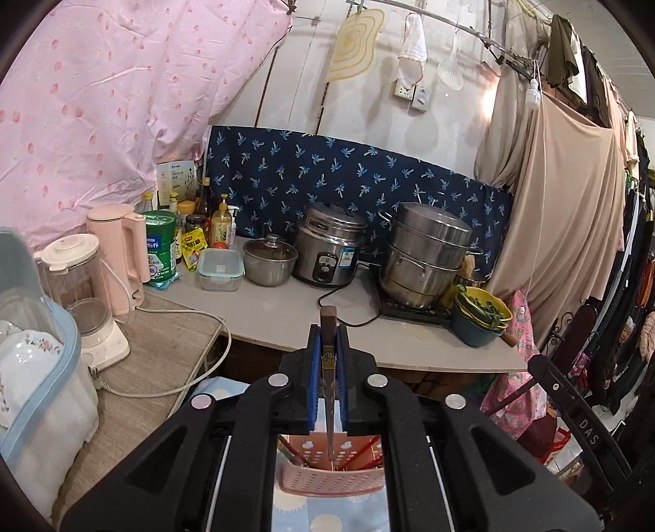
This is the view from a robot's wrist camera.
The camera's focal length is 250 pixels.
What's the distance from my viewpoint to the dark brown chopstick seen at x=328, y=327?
approximately 11.2cm
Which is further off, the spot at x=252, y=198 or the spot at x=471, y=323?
the spot at x=252, y=198
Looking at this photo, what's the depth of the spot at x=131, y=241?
approximately 41.7cm
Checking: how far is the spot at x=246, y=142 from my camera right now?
approximately 94.4cm
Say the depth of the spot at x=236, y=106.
approximately 95.5cm
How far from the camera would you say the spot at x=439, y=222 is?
approximately 68.8cm
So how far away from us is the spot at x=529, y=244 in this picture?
approximately 91.8cm
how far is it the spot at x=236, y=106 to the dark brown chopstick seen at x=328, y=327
approximately 122.4cm
